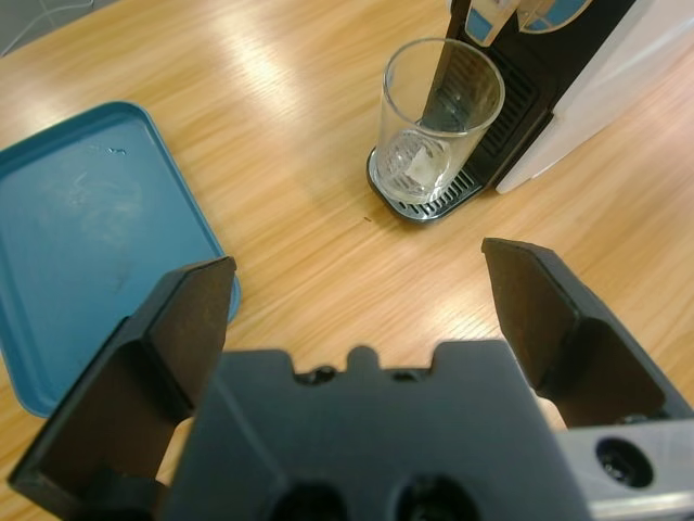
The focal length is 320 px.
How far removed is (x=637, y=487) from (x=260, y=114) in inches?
13.69

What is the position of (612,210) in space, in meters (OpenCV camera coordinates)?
(0.242, -0.067, 0.300)

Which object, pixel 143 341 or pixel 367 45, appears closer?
pixel 143 341

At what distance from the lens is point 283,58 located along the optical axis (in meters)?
0.33

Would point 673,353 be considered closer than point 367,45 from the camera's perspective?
Yes

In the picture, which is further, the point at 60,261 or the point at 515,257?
the point at 60,261

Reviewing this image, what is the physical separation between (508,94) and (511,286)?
0.17 meters

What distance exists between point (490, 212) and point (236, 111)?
25.6 cm

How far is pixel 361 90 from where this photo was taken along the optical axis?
0.32 metres

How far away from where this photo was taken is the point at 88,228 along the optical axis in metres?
0.26

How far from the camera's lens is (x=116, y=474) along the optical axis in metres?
0.06

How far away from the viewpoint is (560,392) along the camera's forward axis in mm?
83

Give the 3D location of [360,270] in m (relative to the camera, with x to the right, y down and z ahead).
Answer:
(0.005, -0.009, 0.271)

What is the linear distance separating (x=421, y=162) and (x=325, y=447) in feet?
0.67

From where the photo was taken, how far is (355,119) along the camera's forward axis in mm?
311

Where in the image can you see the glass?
(439, 119)

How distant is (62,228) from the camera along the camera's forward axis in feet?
0.86

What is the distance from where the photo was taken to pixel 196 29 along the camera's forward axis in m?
0.33
